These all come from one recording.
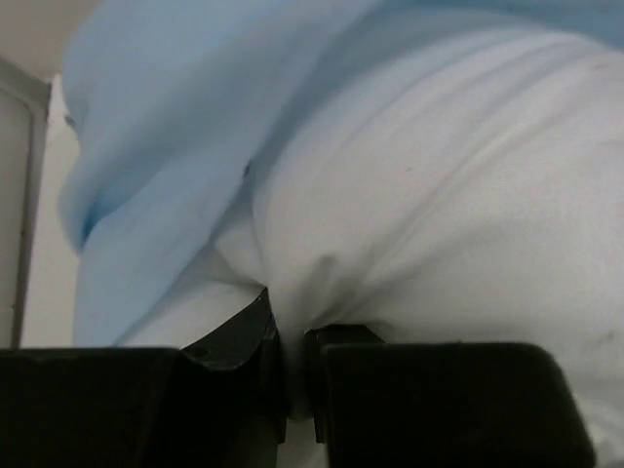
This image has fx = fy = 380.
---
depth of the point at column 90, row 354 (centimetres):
3.4
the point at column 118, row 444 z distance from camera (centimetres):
2.9
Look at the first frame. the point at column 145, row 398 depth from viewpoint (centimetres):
3.1
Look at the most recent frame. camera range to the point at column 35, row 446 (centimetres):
2.9
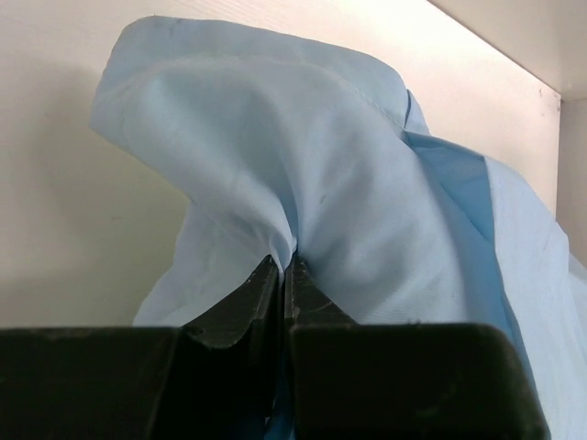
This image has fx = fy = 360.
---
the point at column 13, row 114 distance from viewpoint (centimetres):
21.3
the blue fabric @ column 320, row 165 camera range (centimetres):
16.2
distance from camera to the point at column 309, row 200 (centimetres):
15.2
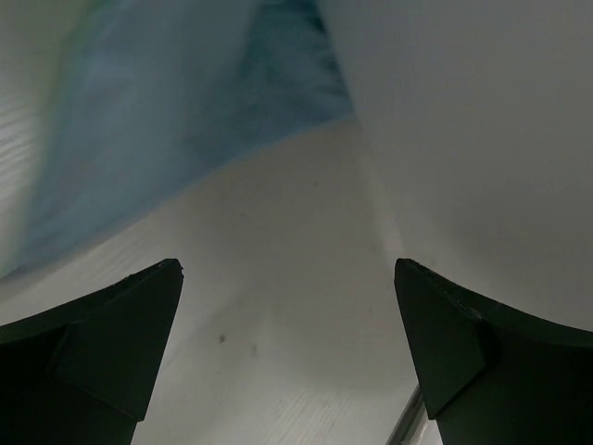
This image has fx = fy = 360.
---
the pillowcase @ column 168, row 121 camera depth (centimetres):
20.3
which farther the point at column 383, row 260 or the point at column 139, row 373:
point at column 383, row 260
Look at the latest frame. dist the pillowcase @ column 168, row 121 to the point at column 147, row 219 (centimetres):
5.6
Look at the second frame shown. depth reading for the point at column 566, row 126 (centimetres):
79.3
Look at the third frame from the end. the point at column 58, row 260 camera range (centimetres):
53.6
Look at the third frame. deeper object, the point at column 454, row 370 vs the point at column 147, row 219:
point at column 147, row 219
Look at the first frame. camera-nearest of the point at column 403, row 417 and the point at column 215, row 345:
point at column 403, row 417
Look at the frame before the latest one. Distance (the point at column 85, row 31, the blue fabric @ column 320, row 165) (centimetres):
19.4
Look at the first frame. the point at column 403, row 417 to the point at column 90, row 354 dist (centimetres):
2.7
